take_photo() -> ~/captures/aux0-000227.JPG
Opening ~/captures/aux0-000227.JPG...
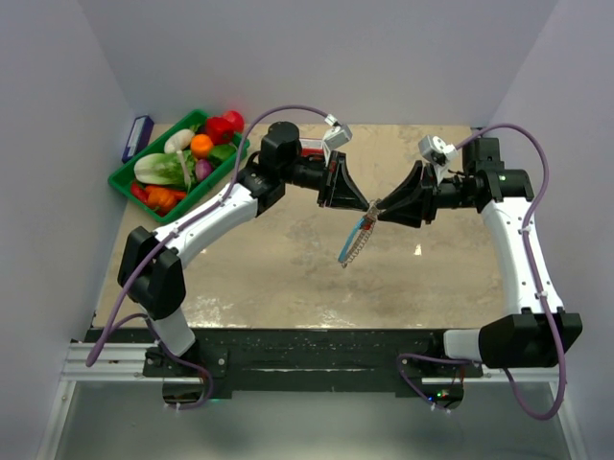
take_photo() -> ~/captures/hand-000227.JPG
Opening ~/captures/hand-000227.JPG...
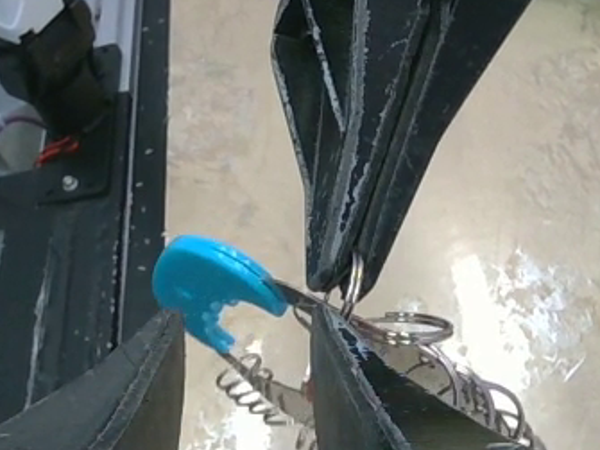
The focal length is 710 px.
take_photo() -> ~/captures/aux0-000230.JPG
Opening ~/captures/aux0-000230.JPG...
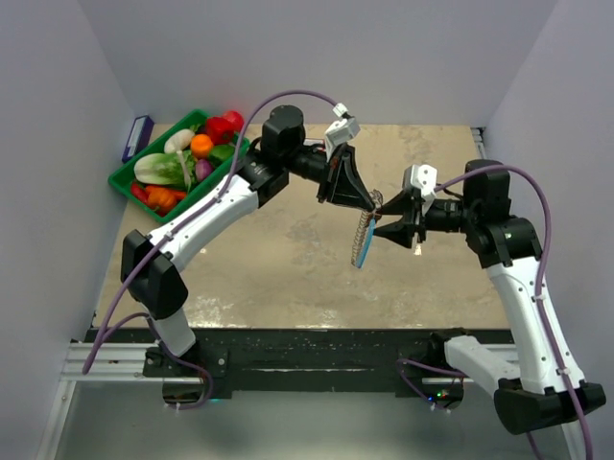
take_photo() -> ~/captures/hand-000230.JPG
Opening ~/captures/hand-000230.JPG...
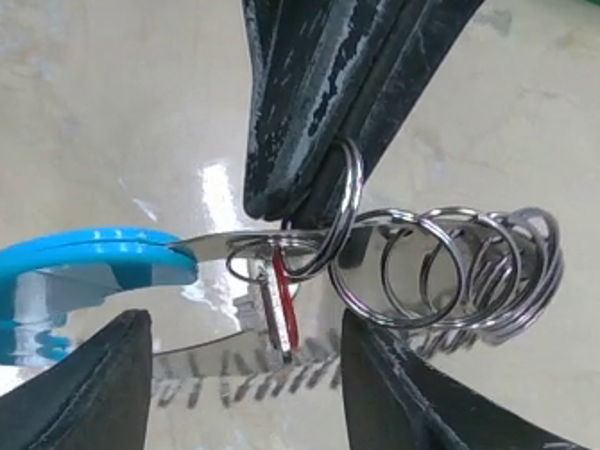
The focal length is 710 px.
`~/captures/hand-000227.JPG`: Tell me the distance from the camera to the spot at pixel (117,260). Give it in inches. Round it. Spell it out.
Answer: Twenty-three inches
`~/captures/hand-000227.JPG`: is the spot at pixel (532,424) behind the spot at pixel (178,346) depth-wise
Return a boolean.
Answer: True
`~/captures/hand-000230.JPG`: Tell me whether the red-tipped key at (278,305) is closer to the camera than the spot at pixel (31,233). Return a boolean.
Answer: True
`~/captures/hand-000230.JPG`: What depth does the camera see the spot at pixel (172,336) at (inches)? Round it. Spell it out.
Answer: Nineteen inches
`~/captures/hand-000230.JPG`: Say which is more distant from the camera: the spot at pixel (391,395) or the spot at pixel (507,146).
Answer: The spot at pixel (507,146)
